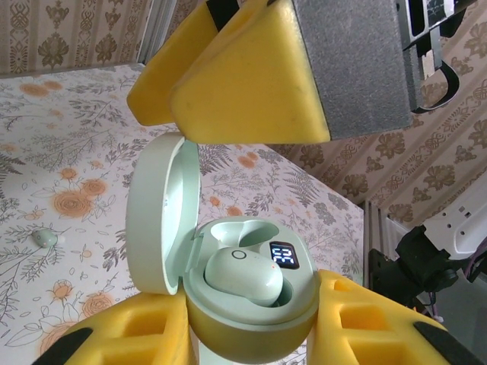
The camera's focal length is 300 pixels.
A person facing the same way as the camera: which side of the seated earbud @ (243, 277) is the loose earbud @ (46, 239) on for them, left or right?
Options: left | right

left

If the seated earbud @ (243, 277) and the loose earbud @ (46, 239) traded places, would the loose earbud @ (46, 239) then be on the right or left of the seated earbud @ (243, 277) in the photo?
Options: left | right

right

Suppose the lens is sharp at the distance of the seated earbud @ (243, 277). Is the loose earbud @ (46, 239) blurry from being behind the focus or in front of the focus?
Options: in front of the focus | behind the focus

behind the focus

